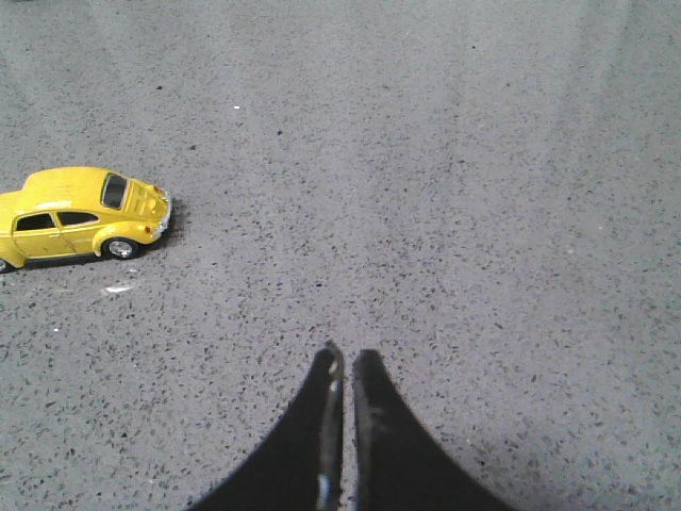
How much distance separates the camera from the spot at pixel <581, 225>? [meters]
0.28 meters
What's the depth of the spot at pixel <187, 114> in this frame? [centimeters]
39 centimeters
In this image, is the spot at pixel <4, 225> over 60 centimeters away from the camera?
no
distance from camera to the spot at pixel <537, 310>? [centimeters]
25 centimeters
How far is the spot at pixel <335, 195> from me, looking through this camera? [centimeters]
32 centimeters
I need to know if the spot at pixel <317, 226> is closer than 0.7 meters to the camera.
yes
